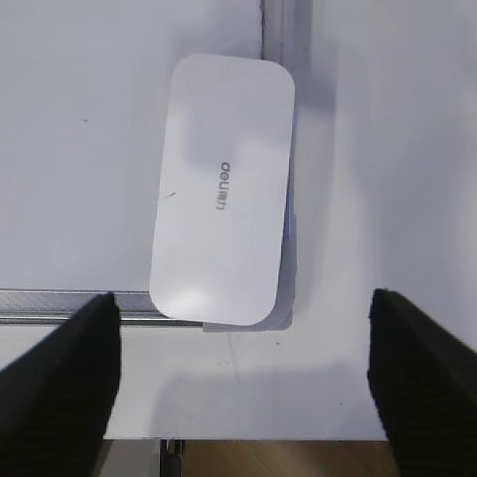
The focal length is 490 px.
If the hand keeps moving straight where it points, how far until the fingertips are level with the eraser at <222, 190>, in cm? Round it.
approx. 12 cm
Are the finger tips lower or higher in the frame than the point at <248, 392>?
higher
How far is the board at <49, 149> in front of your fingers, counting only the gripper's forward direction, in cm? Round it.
approx. 16 cm
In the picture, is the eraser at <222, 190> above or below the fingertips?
above
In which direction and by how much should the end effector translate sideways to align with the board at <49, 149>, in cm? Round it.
left by 10 cm
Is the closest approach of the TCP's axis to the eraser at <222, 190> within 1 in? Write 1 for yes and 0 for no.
1
